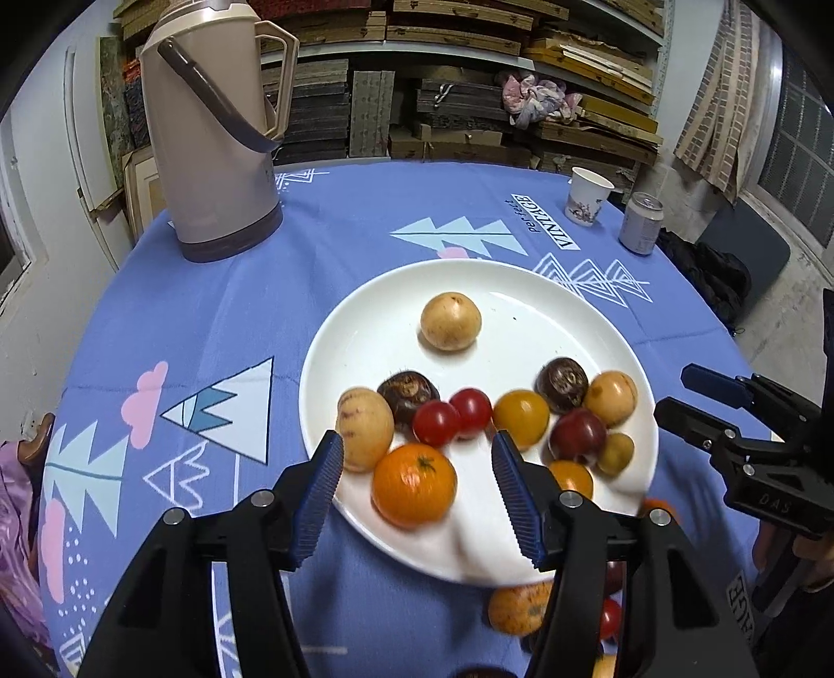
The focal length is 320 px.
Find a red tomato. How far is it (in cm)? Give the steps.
Location: (473, 406)
Opposite edges: (465, 388), (479, 433)
Span in pixels = √((479 - 465)² + (433 - 388)²) = 47 px
Real span ≈ 2.9 cm
Distance from the camera = focal length · real span / span in pixels = 320 · 2.9 / 47 = 19.7 cm
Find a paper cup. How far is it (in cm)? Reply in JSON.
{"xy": [589, 189], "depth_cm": 39.5}
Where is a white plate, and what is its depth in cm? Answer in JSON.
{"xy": [534, 321], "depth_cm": 27.7}
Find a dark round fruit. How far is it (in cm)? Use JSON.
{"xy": [563, 379], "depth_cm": 21.3}
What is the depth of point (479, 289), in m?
0.29
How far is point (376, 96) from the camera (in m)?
0.95
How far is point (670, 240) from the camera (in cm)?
94.3
